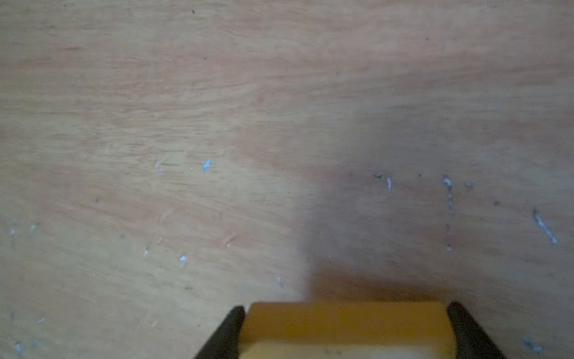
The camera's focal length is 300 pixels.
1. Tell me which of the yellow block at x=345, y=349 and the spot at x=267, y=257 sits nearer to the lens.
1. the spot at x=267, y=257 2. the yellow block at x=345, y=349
2.
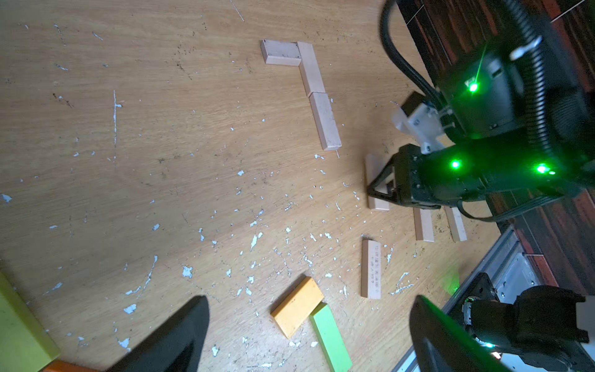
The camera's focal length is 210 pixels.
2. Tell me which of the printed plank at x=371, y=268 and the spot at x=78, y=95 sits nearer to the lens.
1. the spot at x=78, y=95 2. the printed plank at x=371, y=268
1.
